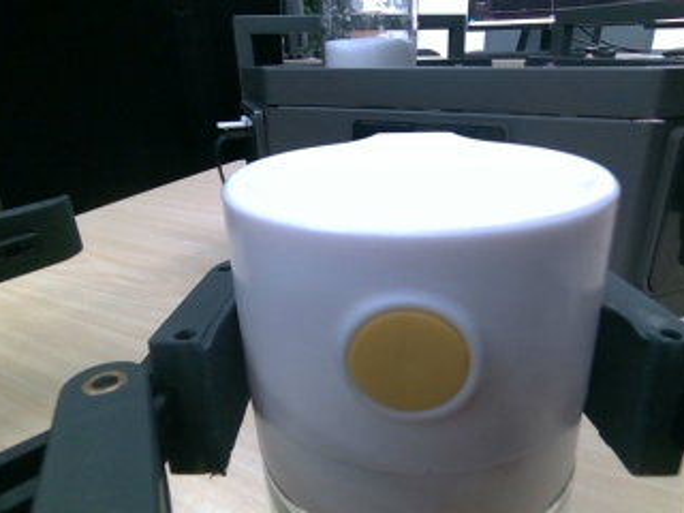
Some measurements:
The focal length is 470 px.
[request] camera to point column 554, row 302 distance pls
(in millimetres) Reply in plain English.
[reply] Point column 554, row 302 sits about 61 mm away.
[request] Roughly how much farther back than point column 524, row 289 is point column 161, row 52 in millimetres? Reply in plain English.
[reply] 1536 mm, approximately.
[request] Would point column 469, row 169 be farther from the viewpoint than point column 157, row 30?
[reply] No.
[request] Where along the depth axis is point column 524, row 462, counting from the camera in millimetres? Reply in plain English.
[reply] Close to 67 mm.
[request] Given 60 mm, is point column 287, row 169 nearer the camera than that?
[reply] No.
